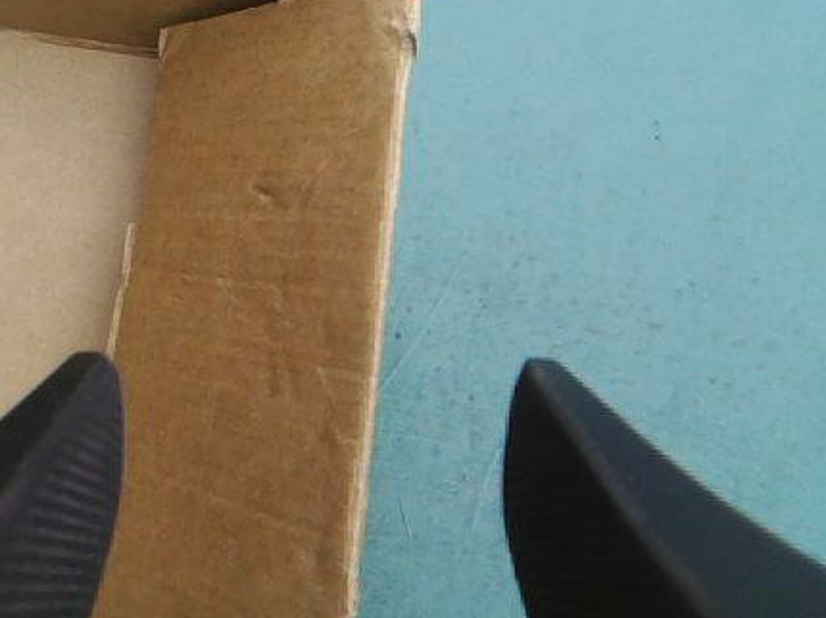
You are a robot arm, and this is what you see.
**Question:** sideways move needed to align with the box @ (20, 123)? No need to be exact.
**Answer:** Roughly 4 inches to the left.

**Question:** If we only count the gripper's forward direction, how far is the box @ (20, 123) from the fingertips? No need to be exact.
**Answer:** Still 8 inches.

